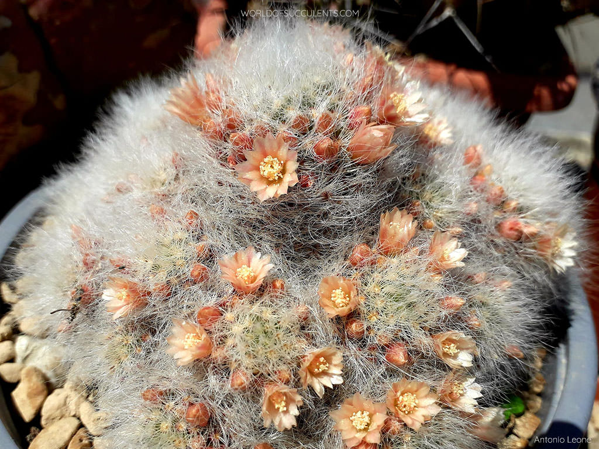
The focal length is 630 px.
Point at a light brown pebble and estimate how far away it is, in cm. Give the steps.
Location: (30, 393)
Edges: (25, 421), (34, 366)
Apparent size = sqrt((34 - 25)^2 + (421 - 366)^2) = 56 px
Real size ≈ 1.3 cm
Distance = focal length * real size / apparent size = 630 * 1.3 / 56 = 14.6 cm
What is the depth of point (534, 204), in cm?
15.8
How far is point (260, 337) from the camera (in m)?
0.12
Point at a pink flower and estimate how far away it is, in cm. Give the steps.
Location: (269, 167)
Edges: (260, 200), (279, 134)
Apparent size = sqrt((279 - 260)^2 + (200 - 134)^2) = 69 px
Real size ≈ 1.4 cm
Distance = focal length * real size / apparent size = 630 * 1.4 / 69 = 12.8 cm
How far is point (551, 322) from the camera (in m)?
0.16
